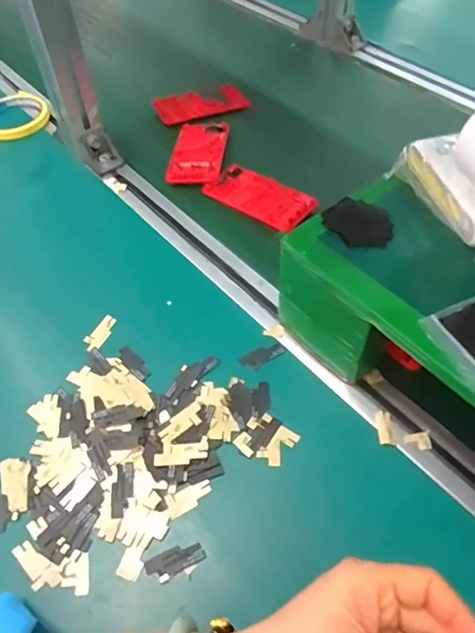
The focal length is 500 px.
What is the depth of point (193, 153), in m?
0.604
